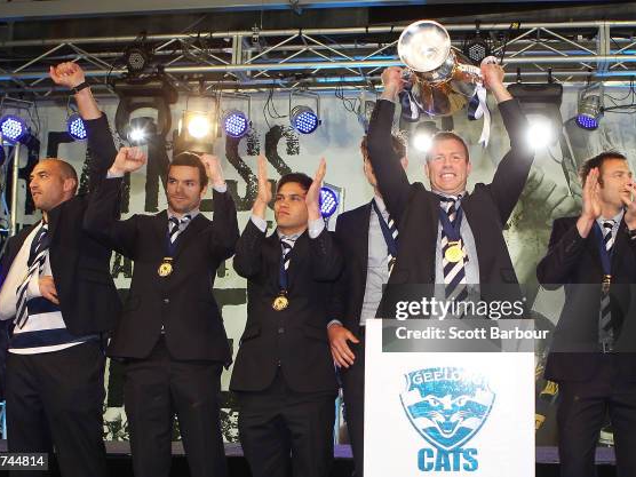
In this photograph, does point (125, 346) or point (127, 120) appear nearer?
point (125, 346)

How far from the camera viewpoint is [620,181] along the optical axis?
13.7 feet

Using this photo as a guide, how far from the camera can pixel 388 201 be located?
3837mm

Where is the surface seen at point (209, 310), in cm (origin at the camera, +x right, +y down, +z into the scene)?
(-54, 36, 427)

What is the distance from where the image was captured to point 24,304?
4283 millimetres

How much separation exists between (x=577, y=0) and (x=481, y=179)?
170 centimetres

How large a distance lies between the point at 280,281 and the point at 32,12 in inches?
151

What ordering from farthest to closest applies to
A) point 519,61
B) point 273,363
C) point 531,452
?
point 519,61 > point 273,363 > point 531,452

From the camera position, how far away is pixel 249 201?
25.2 ft

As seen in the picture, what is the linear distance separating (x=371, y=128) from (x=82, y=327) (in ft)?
5.64

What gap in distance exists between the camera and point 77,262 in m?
4.34

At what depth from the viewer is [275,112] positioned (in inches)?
306

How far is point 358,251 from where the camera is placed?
13.5ft

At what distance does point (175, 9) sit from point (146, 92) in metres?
0.82

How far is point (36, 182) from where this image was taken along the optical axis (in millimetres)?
4615

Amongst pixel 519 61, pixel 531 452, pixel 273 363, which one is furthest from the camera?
pixel 519 61

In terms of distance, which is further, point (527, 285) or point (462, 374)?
point (527, 285)

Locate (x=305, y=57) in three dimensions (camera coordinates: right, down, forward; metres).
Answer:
(-0.11, -1.65, 7.78)

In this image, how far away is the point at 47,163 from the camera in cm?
467

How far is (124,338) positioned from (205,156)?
972mm

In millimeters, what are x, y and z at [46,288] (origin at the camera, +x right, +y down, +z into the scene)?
(-1349, 250, 4221)

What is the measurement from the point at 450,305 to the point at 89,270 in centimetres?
242

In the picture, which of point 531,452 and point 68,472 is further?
point 68,472
